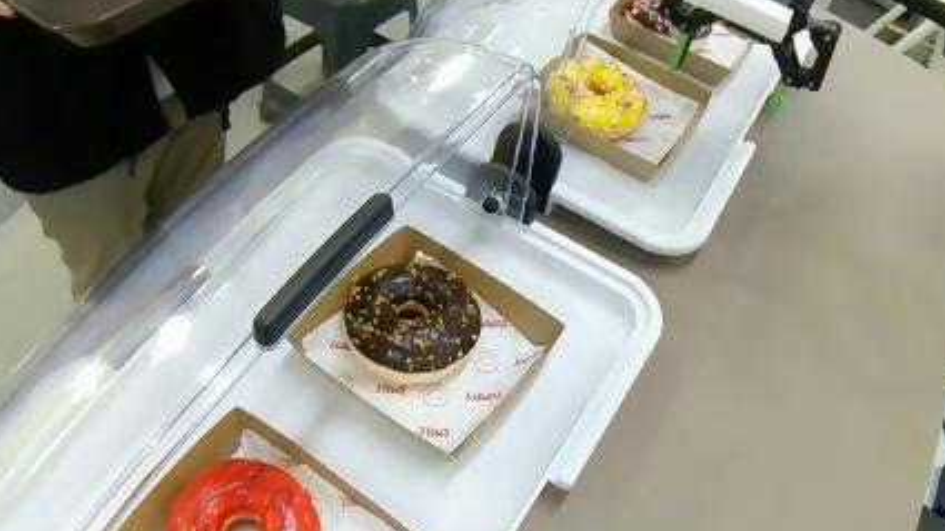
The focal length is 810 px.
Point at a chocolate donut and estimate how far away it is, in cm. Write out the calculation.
Position in the image: (410, 314)
Opposite edges: (345, 322), (481, 322)
Apparent size = 481 - 345 = 136 px
Real size ~ 9.1 cm
Depth = focal length * real size / apparent size = 810 * 9.1 / 136 = 54.2 cm
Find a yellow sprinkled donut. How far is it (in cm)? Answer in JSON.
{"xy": [588, 87], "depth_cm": 69.9}
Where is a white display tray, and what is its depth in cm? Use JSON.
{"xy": [465, 507], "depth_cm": 50.1}
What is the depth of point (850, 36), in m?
0.90
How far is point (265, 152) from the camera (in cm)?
42.4
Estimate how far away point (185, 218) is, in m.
0.40
